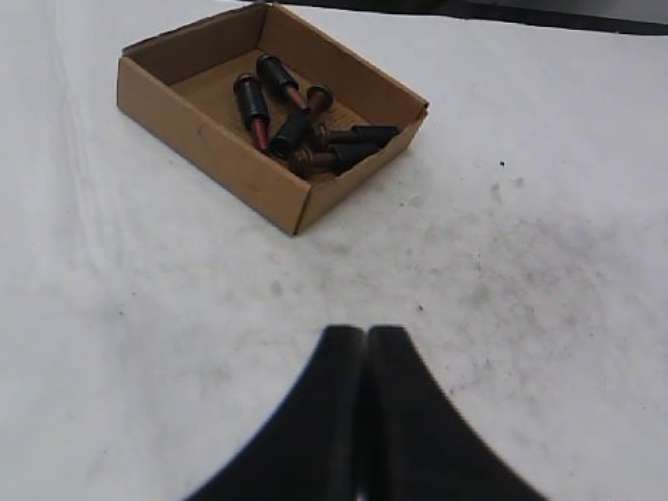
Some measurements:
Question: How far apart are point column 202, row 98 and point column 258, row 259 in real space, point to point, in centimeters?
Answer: around 14.4 cm

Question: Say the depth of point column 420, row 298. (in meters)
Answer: around 0.411 m

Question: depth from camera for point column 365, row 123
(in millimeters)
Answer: around 509 mm

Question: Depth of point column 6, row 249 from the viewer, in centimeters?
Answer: around 35.2 cm

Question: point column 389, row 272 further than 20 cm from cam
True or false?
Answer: true

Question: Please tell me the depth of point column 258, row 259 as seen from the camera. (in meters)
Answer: around 0.394 m

